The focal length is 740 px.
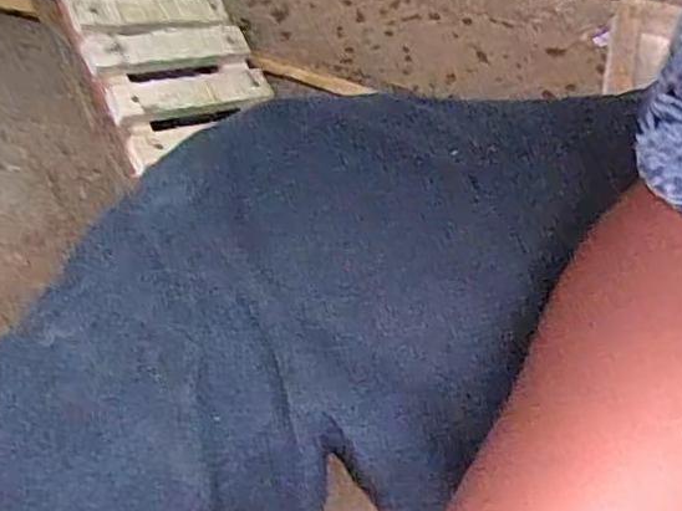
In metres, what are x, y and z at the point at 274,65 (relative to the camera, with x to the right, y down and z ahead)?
(-0.057, -0.164, 0.641)

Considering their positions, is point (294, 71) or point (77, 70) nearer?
point (77, 70)

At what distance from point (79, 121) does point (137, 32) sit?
76mm

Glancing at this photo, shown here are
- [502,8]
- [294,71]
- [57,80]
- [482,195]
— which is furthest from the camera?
[502,8]

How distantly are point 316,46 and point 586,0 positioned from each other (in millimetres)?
413

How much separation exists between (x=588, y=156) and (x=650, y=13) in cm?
47.0

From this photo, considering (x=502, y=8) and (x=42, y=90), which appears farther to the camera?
(x=502, y=8)

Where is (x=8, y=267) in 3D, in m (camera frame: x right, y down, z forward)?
(-0.197, 0.007, 0.440)

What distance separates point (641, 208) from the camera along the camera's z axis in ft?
0.900

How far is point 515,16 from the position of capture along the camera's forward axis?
872mm

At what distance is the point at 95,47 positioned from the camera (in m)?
0.515

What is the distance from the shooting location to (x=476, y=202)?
31.1 centimetres

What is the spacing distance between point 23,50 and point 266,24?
227 millimetres

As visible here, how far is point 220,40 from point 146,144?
120mm

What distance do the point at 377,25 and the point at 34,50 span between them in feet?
1.051

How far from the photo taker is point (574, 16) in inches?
35.22

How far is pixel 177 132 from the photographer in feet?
1.651

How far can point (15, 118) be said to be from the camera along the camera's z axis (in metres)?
0.516

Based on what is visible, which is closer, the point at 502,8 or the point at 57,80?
the point at 57,80

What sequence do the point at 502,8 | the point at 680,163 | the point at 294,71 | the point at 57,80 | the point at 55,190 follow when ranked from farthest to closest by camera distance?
the point at 502,8 → the point at 294,71 → the point at 57,80 → the point at 55,190 → the point at 680,163

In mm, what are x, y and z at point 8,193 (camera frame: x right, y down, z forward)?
(-207, -39, 462)

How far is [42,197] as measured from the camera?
477 millimetres

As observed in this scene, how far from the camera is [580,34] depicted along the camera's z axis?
87.9 centimetres
